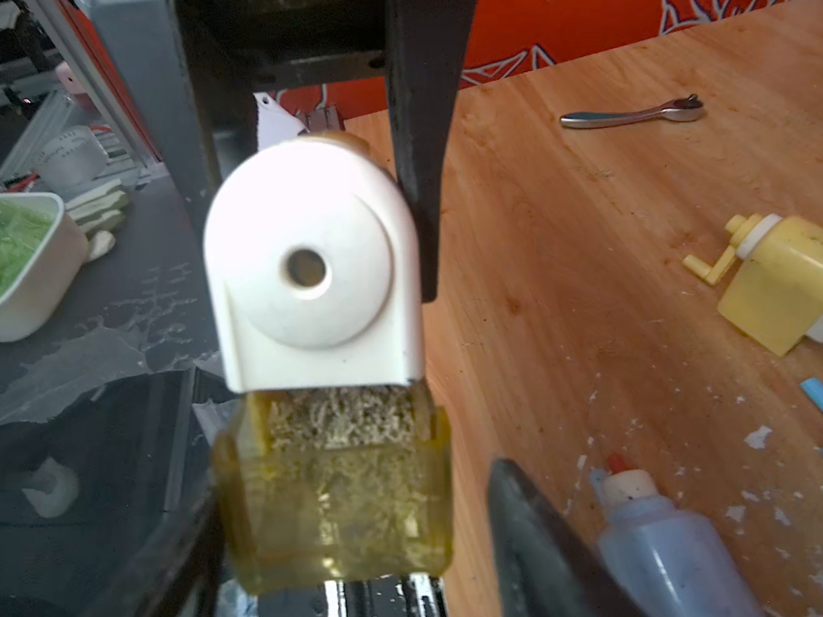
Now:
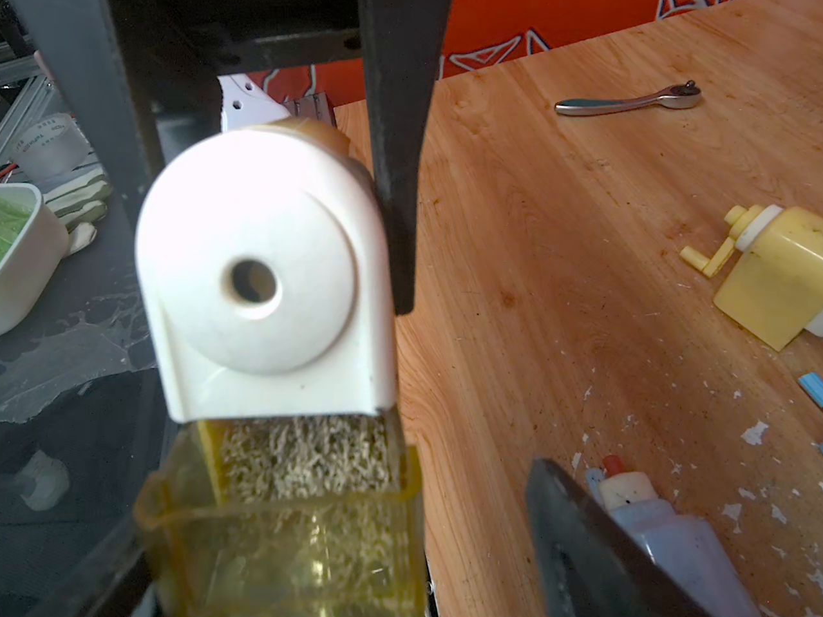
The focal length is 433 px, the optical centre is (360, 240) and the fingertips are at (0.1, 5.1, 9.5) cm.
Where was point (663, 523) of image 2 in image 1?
[664, 518]
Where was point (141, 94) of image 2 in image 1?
[203, 111]
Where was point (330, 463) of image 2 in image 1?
[364, 433]
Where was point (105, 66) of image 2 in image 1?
[176, 88]
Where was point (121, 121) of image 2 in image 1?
[188, 134]
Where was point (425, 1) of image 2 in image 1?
[448, 29]
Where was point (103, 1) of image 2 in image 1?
[176, 34]
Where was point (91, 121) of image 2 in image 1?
[162, 135]
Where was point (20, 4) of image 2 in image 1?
[105, 37]
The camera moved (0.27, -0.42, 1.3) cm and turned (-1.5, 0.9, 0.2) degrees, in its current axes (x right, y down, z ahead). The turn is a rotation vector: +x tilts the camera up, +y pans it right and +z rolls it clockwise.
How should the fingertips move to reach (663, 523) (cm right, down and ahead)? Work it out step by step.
Same point in image 1: (664, 518)
Lens distortion: small
Corrected for the turn = (664, 518) rotated by (1.5, -0.9, -0.2) degrees = (650, 498)
Disparity in y = 498 - 523 = -25 px
Pixels from centre = 498 - 240 = 258 px
Depth = (focal length · move down - pixels from centre · move ahead) / disparity = (433 · (-0.42) - 258 · 1.3) / (-25) = (-181.86 - 335.4) / (-25) = -517.26 / (-25) = 20.7 cm
Right of the camera ≈ 14.6 cm
Down from the camera ≈ 12.7 cm
Offset = (right, down, depth) - fingertips = (14.6, 12.7, 20.7) - (0.1, 5.1, 9.5) = (14.5, 7.6, 11.2) cm
If I closed now, would that point be between the fingertips? no
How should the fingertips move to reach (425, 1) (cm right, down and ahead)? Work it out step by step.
Same point in image 1: (448, 29)
Lens distortion: small, but non-square pixels can throw off triangulation
Depth ≈ 8.0 cm
Right of the camera ≈ 1.2 cm
Down from the camera ≈ -4.1 cm
Offset = (right, down, depth) - fingertips = (1.2, -4.1, 8.0) - (0.1, 5.1, 9.5) = (1.1, -9.2, -1.5) cm
If I closed now, would that point be between the fingertips? no
